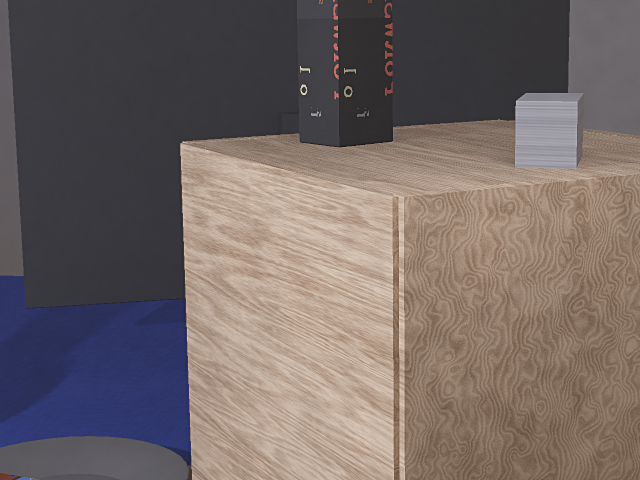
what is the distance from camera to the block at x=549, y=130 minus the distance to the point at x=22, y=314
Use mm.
-949
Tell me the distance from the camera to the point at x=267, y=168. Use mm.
766
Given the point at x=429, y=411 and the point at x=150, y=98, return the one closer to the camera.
point at x=429, y=411
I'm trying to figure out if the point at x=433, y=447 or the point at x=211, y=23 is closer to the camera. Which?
point at x=433, y=447
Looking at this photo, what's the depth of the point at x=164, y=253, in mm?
1348
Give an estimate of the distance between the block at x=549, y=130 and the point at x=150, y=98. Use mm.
664
